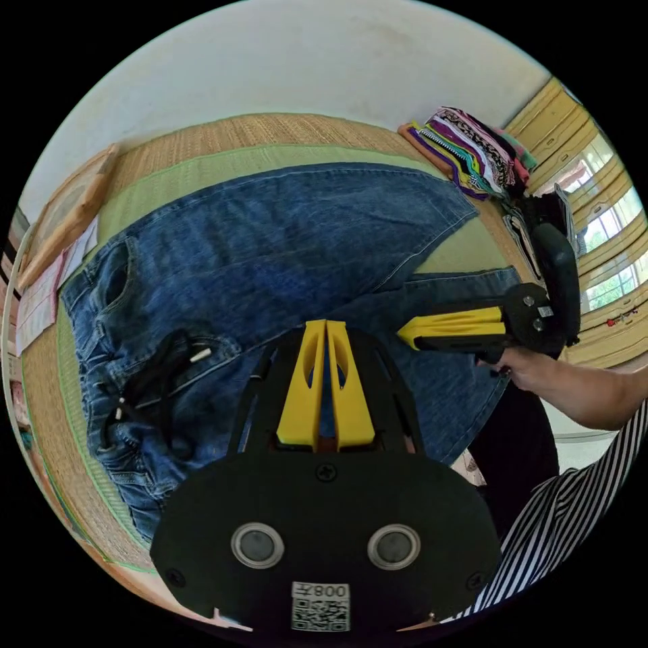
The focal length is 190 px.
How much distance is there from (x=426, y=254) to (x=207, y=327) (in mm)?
450

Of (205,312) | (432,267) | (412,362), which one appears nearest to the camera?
(205,312)

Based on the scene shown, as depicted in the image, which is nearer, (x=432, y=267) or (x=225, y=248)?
(x=225, y=248)

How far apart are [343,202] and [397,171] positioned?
33.7 cm

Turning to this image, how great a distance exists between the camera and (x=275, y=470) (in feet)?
0.155

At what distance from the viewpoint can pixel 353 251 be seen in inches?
12.01

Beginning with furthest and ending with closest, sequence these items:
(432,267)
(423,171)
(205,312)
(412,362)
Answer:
(423,171) → (432,267) → (412,362) → (205,312)

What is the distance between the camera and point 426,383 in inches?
11.22

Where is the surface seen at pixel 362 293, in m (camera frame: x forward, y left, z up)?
(0.291, -0.054, 0.057)

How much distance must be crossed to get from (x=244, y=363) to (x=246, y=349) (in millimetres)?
20

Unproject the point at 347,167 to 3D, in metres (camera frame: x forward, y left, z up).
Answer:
(0.377, -0.050, 0.415)

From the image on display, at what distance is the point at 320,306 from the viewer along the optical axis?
0.881 feet

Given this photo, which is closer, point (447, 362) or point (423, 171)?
point (447, 362)

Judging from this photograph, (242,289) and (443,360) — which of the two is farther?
(443,360)

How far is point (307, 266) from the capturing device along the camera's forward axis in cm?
27.5

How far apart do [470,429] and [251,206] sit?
609 millimetres

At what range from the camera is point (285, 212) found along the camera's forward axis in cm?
29.0

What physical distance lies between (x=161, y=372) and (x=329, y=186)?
443 millimetres

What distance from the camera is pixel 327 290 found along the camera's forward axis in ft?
0.903

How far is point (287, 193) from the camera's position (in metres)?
0.302

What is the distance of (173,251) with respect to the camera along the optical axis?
0.730 feet

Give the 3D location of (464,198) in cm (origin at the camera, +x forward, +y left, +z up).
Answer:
(62.2, -64.5, 62.1)

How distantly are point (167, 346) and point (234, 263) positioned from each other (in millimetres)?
147
